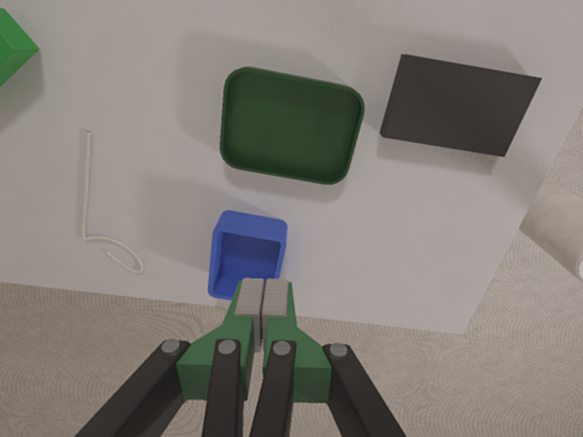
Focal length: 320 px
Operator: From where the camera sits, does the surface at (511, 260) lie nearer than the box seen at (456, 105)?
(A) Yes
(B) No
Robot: (B) No
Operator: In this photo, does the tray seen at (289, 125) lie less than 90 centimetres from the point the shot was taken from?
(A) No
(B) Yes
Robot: (B) Yes
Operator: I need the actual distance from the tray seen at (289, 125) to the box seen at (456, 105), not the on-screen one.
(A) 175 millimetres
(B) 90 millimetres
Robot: (A) 175 millimetres
